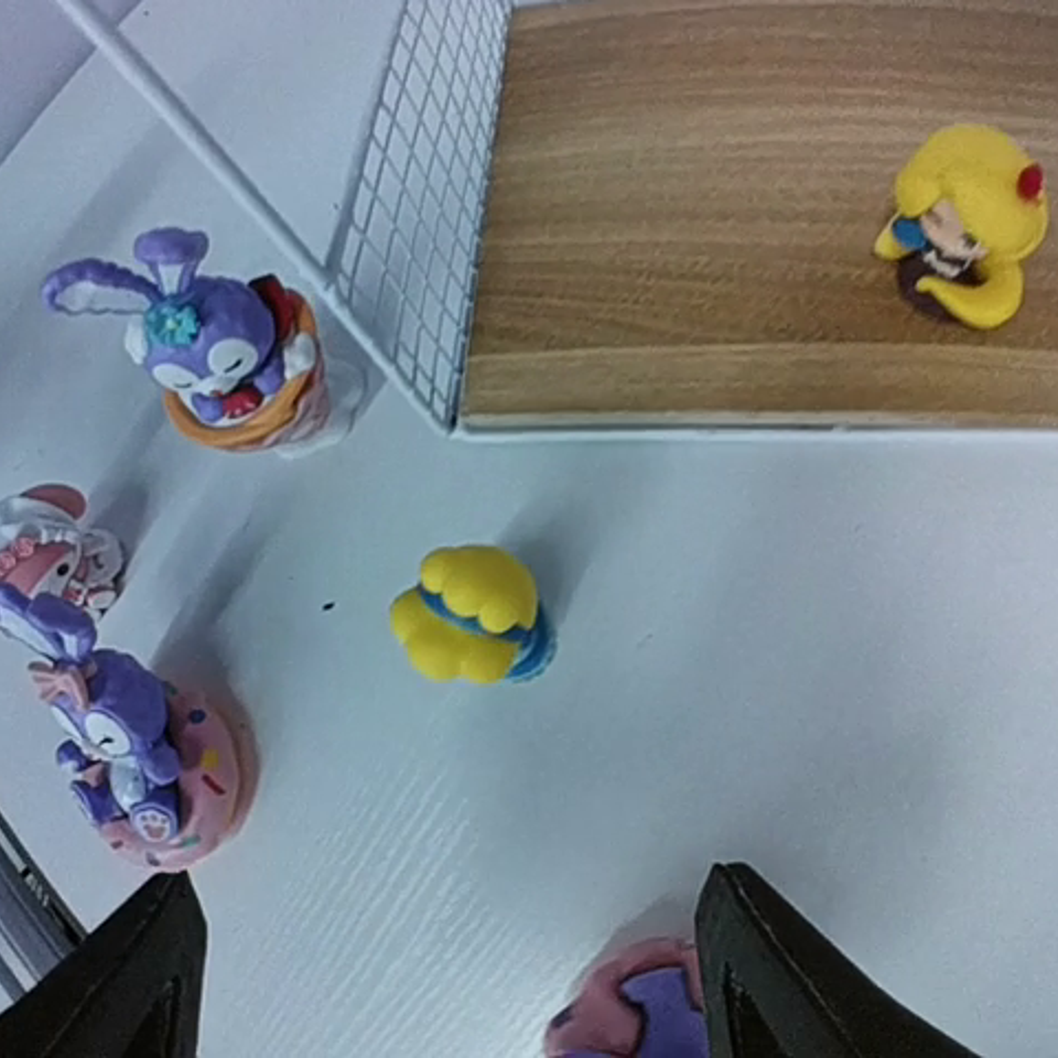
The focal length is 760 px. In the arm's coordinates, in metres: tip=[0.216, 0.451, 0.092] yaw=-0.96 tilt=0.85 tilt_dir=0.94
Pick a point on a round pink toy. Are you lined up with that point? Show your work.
Round pink toy: pixel (25, 545)
Going straight down, the gripper lands at: (582, 849)
Offset right in the image: about -0.157 m
Offset up in the image: about 0.086 m
Image right, in the arm's axes = (cos(yaw), sin(yaw)) = (cos(-0.96), sin(-0.96)) = (0.574, -0.819)
Image up, in the arm's axes = (-sin(yaw), cos(yaw)) = (0.819, 0.574)
Move = offset right * image right + offset up * image up = -0.157 * (0.574, -0.819) + 0.086 * (0.819, 0.574) = (-0.020, 0.178) m
Goal = tip + move = (0.216, 0.451) + (-0.020, 0.178) = (0.196, 0.629) m
Distance to move = sqrt((-0.020)^2 + 0.178^2) = 0.179 m
Lined up (within 0.02 m)? 0.179 >= 0.02, so no
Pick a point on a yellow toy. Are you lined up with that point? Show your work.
Yellow toy: pixel (970, 199)
Going straight down, the gripper lands at: (582, 849)
Offset right in the image: about 0.110 m
Offset up in the image: about 0.123 m
Image right, in the arm's axes = (cos(yaw), sin(yaw)) = (cos(-0.96), sin(-0.96)) = (0.574, -0.819)
Image up, in the arm's axes = (-sin(yaw), cos(yaw)) = (0.819, 0.574)
Move = offset right * image right + offset up * image up = 0.110 * (0.574, -0.819) + 0.123 * (0.819, 0.574) = (0.164, -0.019) m
Goal = tip + move = (0.216, 0.451) + (0.164, -0.019) = (0.380, 0.432) m
Distance to move = sqrt(0.164^2 + (-0.019)^2) = 0.165 m
Lined up (within 0.02 m)? 0.165 >= 0.02, so no
